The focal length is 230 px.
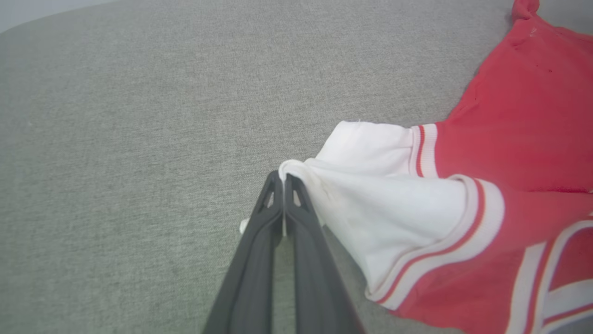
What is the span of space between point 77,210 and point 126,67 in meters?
0.138

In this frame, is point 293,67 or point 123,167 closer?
point 123,167

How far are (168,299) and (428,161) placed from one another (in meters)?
0.178

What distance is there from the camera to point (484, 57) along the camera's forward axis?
215 millimetres

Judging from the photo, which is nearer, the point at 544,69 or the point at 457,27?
the point at 544,69

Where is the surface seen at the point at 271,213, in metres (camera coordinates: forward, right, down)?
(0.078, -0.009, 0.019)

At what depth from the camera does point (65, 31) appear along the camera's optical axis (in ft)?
0.836

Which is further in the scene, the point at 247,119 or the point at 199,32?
the point at 199,32

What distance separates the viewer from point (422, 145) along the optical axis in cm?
15.6

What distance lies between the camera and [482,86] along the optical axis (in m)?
0.191

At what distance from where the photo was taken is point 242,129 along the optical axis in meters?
0.168

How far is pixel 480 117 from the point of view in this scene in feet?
0.574

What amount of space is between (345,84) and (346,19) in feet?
0.354

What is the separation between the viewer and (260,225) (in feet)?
0.240

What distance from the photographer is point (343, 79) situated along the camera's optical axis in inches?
7.64

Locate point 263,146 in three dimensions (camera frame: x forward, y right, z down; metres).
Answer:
(0.161, -0.023, -0.010)

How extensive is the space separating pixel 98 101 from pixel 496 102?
0.333 metres
